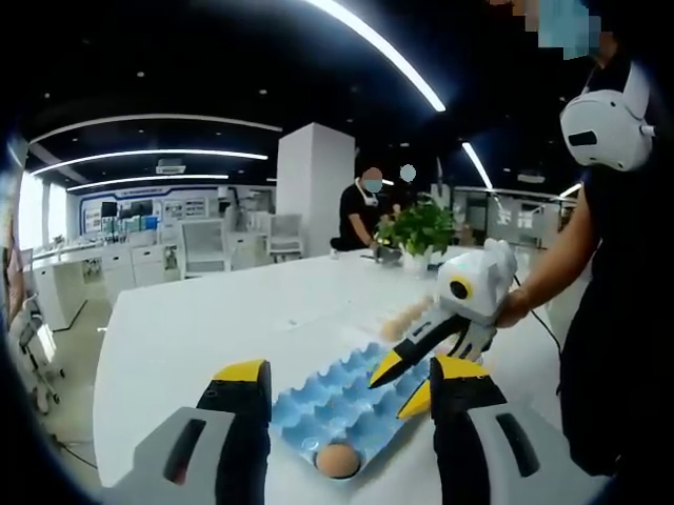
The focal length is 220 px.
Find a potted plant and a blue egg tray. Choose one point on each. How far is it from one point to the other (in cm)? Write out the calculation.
Potted plant: pixel (422, 230), depth ~ 89.2 cm
Blue egg tray: pixel (333, 409), depth ~ 22.0 cm
Offset in the image plane ~ 44.8 cm
Depth offset = 89.2 - 22.0 = 67.2 cm
Total distance = sqrt(offset in the image plane**2 + depth offset**2) = sqrt(44.8**2 + 67.2**2) = 80.8 cm
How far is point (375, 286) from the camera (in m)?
0.779
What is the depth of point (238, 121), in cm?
306.0
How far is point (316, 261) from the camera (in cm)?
116.4
